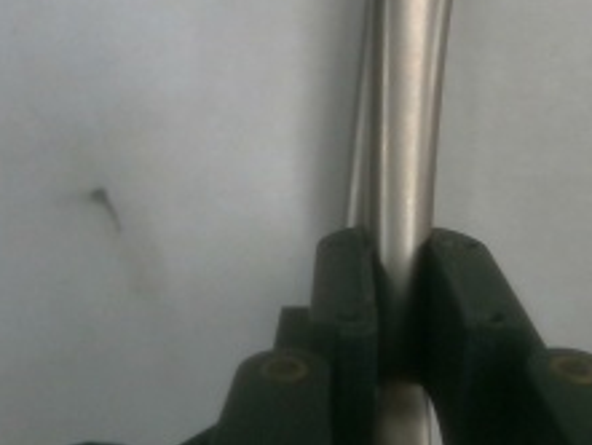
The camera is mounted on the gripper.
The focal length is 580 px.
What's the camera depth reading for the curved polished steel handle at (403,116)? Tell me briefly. Estimated at 88 mm.
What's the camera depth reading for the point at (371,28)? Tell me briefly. Estimated at 91 mm.
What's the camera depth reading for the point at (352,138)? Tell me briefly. Estimated at 122 mm.
